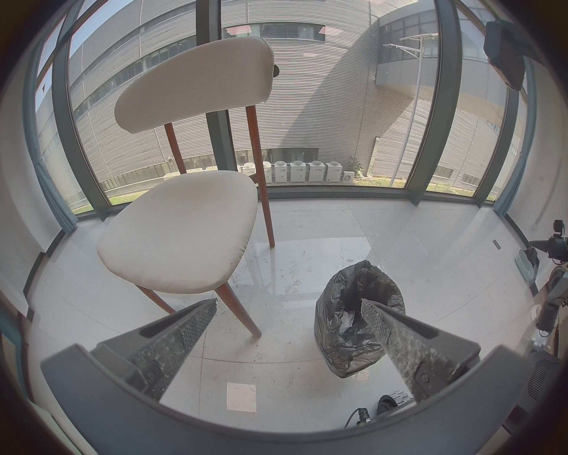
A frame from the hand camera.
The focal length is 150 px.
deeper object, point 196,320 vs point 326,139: point 326,139
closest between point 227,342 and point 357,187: point 227,342
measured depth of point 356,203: 41.2 inches
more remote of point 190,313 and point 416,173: point 416,173
